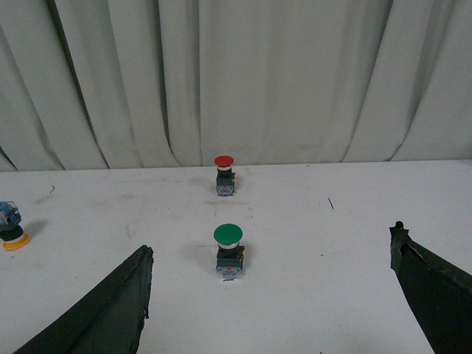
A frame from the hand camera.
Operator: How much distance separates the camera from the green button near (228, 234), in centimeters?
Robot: 38.8 cm.
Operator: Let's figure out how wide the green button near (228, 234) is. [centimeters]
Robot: 3.7 cm.
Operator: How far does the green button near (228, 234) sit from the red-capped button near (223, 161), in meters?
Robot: 0.212 m.
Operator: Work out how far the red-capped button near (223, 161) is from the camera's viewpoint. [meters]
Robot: 0.571 m.
